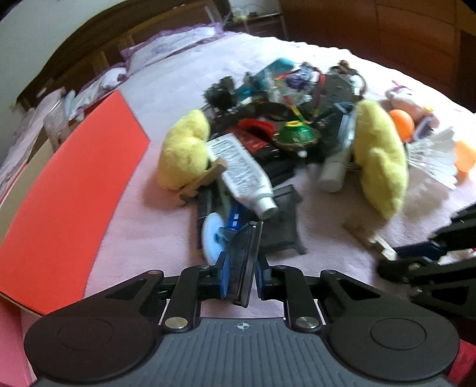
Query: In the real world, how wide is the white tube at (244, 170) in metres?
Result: 0.039 m
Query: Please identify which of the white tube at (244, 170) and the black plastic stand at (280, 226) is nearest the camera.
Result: the black plastic stand
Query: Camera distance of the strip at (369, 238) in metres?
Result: 0.163 m
